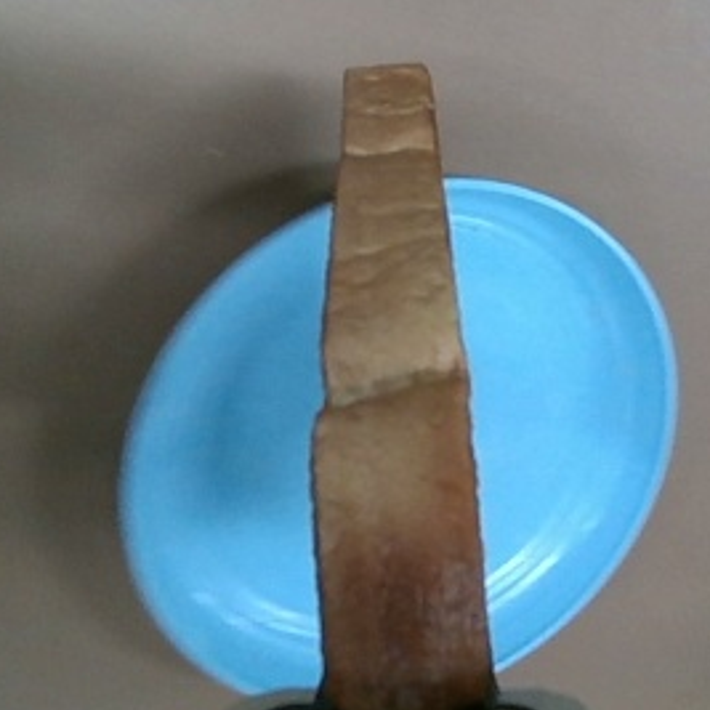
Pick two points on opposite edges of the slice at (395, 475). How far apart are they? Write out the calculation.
Real span: about 1.8 cm
Endpoints: (311, 480), (475, 471)
Apparent span = sqrt((475 - 311)^2 + (480 - 471)^2) = 164 px
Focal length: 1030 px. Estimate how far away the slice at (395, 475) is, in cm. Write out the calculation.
Distance = focal length * real span / apparent span = 1030 * 1.8 / 164 = 11.3 cm
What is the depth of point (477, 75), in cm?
35.0
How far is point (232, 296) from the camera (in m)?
0.320
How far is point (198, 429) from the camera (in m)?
0.329
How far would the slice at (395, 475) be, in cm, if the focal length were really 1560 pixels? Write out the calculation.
Distance = focal length * real span / apparent span = 1560 * 1.8 / 164 = 17.1 cm
